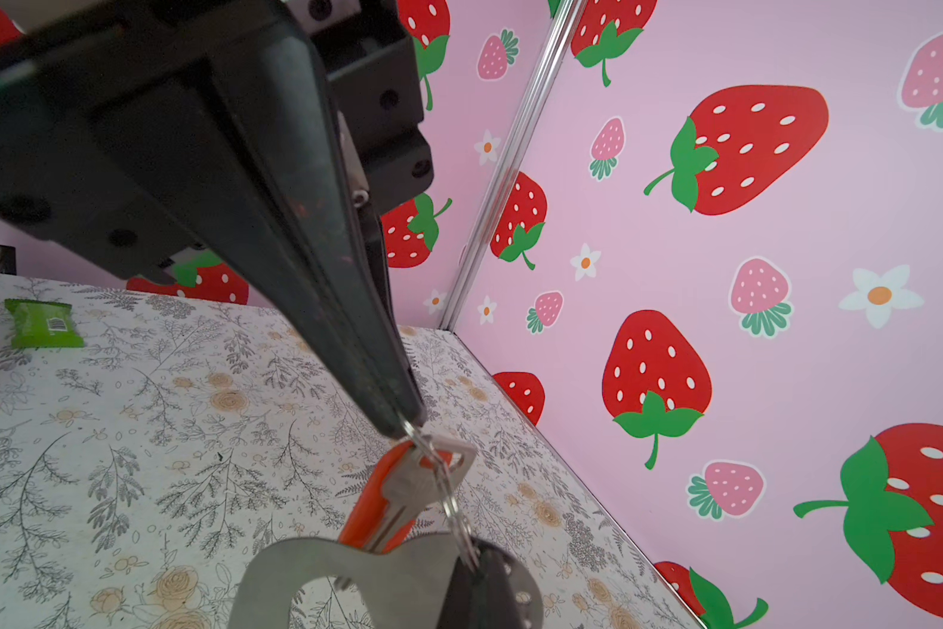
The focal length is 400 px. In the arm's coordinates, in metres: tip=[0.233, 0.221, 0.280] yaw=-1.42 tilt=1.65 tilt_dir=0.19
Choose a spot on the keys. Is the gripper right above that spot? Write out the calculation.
Keys: at (404, 485)
Spot straight below the gripper: below the picture
Error right in the picture ≈ -0.023 m
Error up in the picture ≈ 0.012 m
Picture right, in the arm's axes = (cos(yaw), sin(yaw)) = (cos(-1.42), sin(-1.42)) = (0.150, -0.989)
Picture up, in the arm's axes = (-sin(yaw), cos(yaw)) = (0.989, 0.150)
Move = error right × picture right + error up × picture up = -0.023 × (0.150, -0.989) + 0.012 × (0.989, 0.150) = (0.008, 0.025) m
New position = tip + move = (0.233, 0.221) + (0.008, 0.025) = (0.241, 0.246) m
Distance to move = √(0.008² + 0.025²) = 0.026 m
Lined up (within 0.02 m)? 0.026 ≥ 0.02, so no
